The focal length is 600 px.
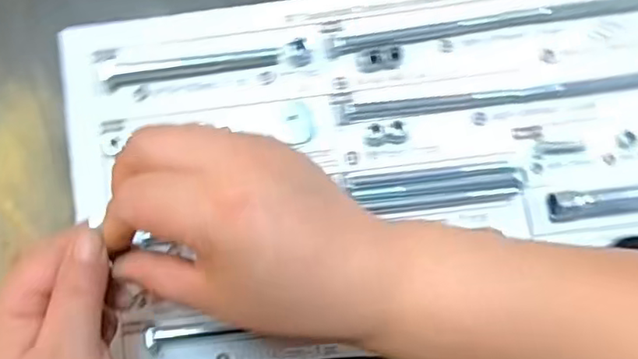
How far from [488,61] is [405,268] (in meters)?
0.214

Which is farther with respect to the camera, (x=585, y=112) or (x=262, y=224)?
(x=585, y=112)

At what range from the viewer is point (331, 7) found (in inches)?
15.68

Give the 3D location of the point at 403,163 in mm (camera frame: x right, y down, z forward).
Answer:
(47, -10, 392)

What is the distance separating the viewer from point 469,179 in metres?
0.392

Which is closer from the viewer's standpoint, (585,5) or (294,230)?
(294,230)

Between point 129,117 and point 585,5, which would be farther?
point 585,5

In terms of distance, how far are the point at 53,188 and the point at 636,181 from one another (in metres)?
0.353

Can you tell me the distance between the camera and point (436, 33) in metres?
0.403

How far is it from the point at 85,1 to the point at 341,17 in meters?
0.166

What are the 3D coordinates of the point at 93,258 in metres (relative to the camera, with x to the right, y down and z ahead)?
(-0.097, 0.034, 0.243)

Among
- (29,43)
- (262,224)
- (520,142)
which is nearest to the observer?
(262,224)

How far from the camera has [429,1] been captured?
0.409 m

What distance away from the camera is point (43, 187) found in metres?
0.350

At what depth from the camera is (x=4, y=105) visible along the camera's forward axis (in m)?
0.351

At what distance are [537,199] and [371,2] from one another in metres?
0.157

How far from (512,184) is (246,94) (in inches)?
6.58

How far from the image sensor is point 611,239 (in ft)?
1.326

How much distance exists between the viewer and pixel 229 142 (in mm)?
229

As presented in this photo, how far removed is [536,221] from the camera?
0.401m

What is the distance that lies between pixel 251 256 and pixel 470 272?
8.8 centimetres

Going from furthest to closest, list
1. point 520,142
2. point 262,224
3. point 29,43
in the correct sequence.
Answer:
point 520,142, point 29,43, point 262,224

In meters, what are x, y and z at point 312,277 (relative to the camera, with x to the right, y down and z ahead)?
(-0.004, 0.036, 0.223)
